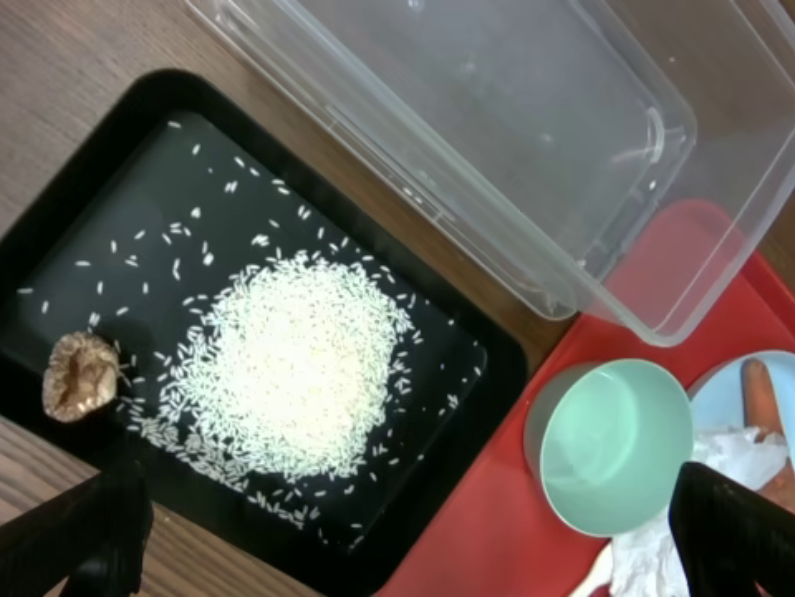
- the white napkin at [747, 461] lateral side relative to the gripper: Right.
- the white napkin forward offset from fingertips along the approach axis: 21.6 centimeters.
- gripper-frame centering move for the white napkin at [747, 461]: 23.3 centimeters right and 19.4 centimeters down.
